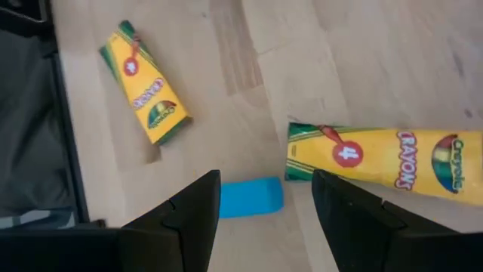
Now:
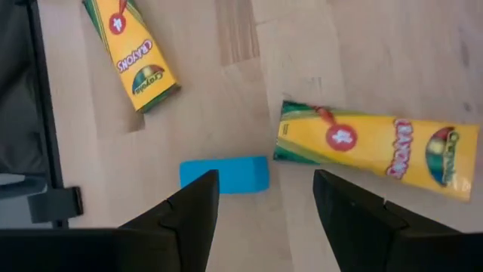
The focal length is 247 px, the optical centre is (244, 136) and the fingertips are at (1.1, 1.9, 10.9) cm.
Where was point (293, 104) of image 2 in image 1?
[299, 126]
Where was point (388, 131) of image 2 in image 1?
[392, 143]
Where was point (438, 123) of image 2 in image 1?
[441, 132]
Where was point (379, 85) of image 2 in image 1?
[380, 100]
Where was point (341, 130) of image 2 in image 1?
[347, 146]
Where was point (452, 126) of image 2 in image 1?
[455, 134]
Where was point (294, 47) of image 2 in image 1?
[295, 72]
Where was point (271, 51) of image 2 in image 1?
[273, 77]
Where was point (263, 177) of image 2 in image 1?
[277, 198]
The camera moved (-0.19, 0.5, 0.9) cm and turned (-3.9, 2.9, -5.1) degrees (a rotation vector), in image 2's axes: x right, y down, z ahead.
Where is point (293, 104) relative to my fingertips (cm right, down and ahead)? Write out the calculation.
In image 1: (299, 126)
Lens distortion: small
With the camera's turn undone = (299, 126) rotated by (3.9, -2.9, 5.1) degrees = (288, 114)
Parallax in y = 114 - 104 = 10 px
Pixels from centre = 114 - 136 = -22 px
Depth = (focal length × move down - pixels from centre × move ahead) / parallax = (247 × 0.5 - (-22) × 0.9) / 10 = (123.5 - (-19.8)) / 10 = 143.3 / 10 = 14.3 cm
Right of the camera = (x - centre x) × depth / focal length = (293 - 244) × 14.3 / 247 = 2.8 cm
Down from the camera = (y - centre y) × depth / focal length = (104 - 136) × 14.3 / 247 = -1.9 cm
Offset = (right, down, depth) - fingertips = (2.8, -1.9, 14.3) - (1.1, 1.9, 10.9) = (1.7, -3.8, 3.4) cm
Between the fingers? no
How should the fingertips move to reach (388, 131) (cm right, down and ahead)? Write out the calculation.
In image 1: (392, 143)
Lens distortion: small
With the camera's turn undone = (392, 143) rotated by (3.9, -2.9, 5.1) degrees = (375, 138)
Parallax in x = 375 - 388 = -13 px
Pixels from centre = 375 - 244 = 131 px
Depth = (focal length × move right - pixels from centre × move ahead) / parallax = (247 × (-0.19) - 131 × 0.9) / (-13) = (-46.93 - 117.9) / (-13) = -164.83 / (-13) = 12.7 cm
Right of the camera = (x - centre x) × depth / focal length = (388 - 244) × 12.7 / 247 = 7.4 cm
Down from the camera = (y - centre y) × depth / focal length = (131 - 136) × 12.7 / 247 = -0.3 cm
Offset = (right, down, depth) - fingertips = (7.4, -0.3, 12.7) - (1.1, 1.9, 10.9) = (6.3, -2.2, 1.8) cm
Between the fingers? no
